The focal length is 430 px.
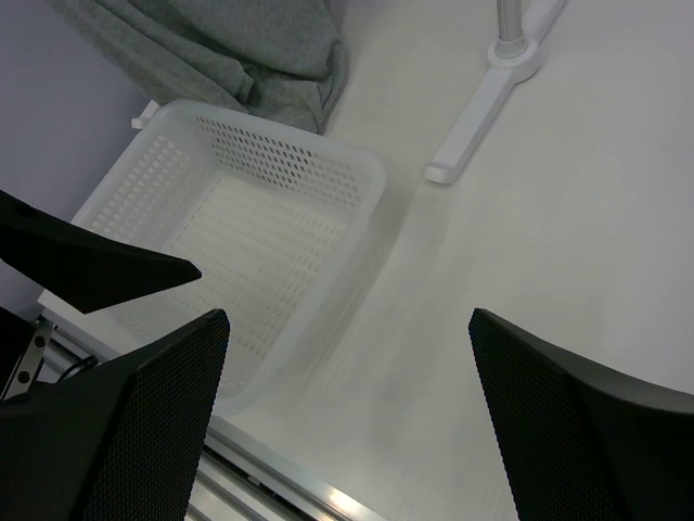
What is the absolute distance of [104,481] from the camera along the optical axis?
76 mm

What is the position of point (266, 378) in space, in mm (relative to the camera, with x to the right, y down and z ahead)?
(-67, 88, 332)

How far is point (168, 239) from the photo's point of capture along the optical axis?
1.889 ft

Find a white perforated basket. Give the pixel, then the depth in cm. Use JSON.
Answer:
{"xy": [249, 217], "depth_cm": 54.6}

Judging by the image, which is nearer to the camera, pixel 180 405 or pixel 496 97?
pixel 180 405

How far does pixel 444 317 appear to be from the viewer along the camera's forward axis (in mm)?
408

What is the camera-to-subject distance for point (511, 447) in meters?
0.11

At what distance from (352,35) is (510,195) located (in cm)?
36.8

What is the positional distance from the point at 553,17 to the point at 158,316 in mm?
584

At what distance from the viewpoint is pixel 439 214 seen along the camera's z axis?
1.494ft

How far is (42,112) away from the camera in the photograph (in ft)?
2.00

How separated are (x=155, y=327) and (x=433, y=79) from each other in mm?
439

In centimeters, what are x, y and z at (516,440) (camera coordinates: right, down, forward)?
(4.3, 4.5, 10.9)

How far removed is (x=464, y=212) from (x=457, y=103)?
0.495 feet

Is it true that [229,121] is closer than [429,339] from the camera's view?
No

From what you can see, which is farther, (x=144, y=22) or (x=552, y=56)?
(x=552, y=56)

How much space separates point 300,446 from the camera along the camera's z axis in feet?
1.33

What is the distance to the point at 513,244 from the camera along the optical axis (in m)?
0.41
